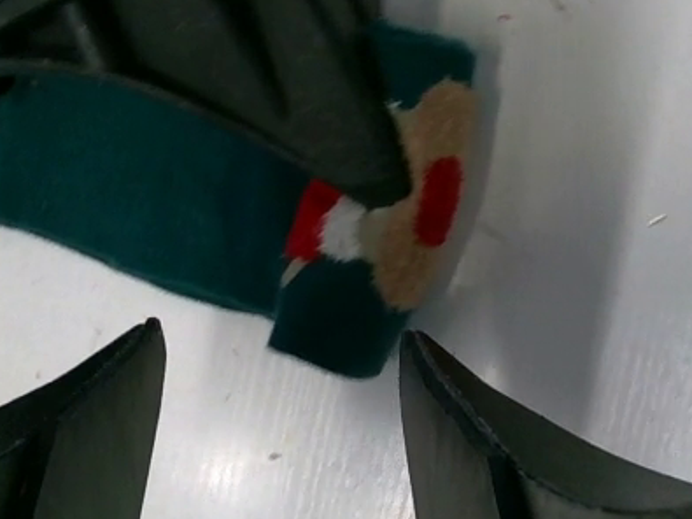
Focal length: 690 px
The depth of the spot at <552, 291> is 18 cm.
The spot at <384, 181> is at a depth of 17 cm.
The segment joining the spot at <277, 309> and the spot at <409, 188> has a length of 5 cm.
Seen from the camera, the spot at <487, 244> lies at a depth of 18 cm.
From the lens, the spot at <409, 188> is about 17 cm away.
